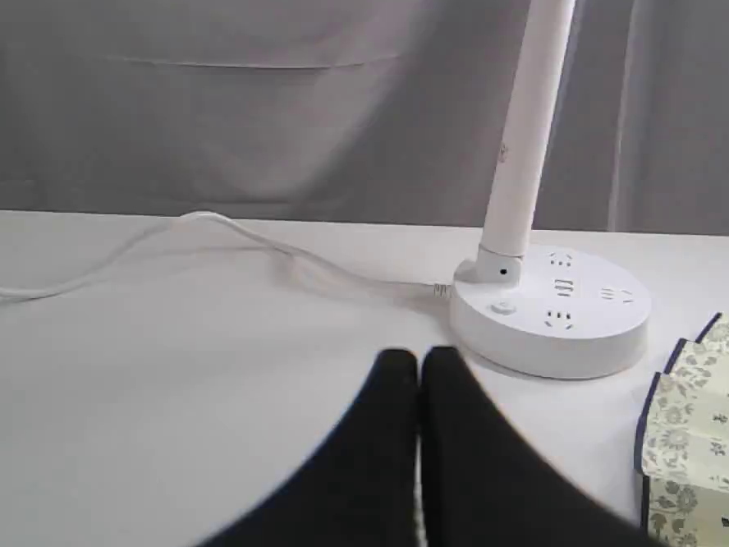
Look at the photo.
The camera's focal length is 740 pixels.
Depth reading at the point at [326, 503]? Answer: Somewhere near 7.3 cm.
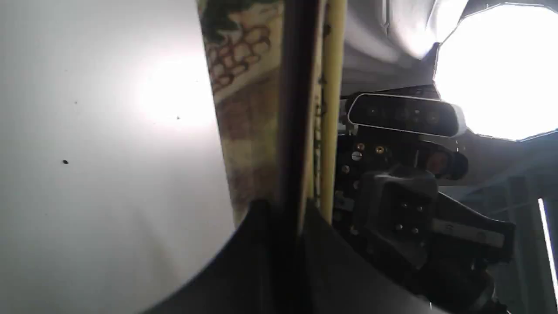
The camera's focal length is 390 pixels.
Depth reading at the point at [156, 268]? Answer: Somewhere near 33.2 cm.
